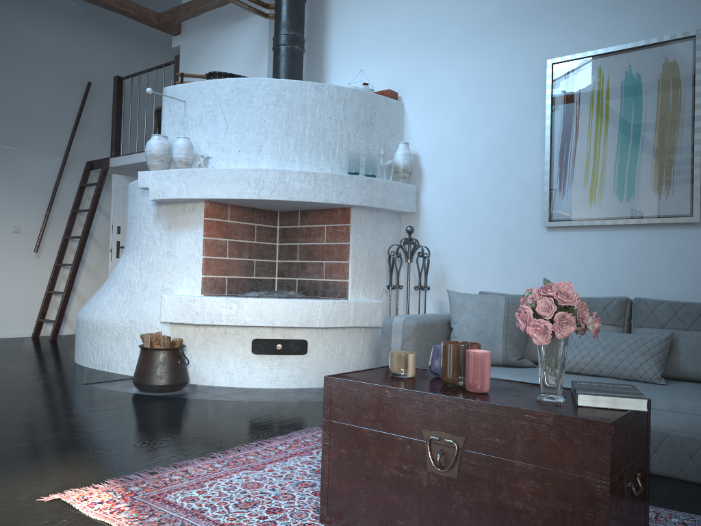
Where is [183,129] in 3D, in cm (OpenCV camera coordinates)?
(-131, -104, 474)

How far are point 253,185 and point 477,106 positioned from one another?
182 cm

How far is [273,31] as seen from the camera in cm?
593

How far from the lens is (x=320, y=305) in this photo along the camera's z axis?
446 centimetres

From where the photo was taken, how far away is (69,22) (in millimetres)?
7699

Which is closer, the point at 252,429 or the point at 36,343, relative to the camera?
the point at 252,429

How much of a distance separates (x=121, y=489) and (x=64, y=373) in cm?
290

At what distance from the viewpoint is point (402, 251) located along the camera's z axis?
15.1ft

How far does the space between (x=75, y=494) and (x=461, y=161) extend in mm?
3543

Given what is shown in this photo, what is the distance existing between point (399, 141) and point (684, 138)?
2.13 metres

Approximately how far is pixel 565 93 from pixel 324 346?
2502mm

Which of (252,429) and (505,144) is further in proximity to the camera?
(505,144)

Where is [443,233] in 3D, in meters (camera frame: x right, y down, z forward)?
(0.73, -0.23, 4.81)

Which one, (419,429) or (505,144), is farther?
(505,144)

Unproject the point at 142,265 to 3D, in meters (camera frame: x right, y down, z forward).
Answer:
(-1.67, 0.02, 4.88)

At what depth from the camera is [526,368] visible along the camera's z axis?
3.41 m

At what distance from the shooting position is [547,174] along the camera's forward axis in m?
4.27

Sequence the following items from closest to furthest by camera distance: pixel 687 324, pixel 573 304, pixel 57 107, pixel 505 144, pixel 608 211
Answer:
1. pixel 573 304
2. pixel 687 324
3. pixel 608 211
4. pixel 505 144
5. pixel 57 107

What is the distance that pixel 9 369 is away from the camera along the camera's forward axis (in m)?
4.92

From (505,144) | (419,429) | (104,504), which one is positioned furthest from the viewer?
(505,144)

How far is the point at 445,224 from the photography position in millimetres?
4803

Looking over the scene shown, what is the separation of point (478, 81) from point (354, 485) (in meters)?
3.59

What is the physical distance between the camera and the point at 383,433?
1.88 meters
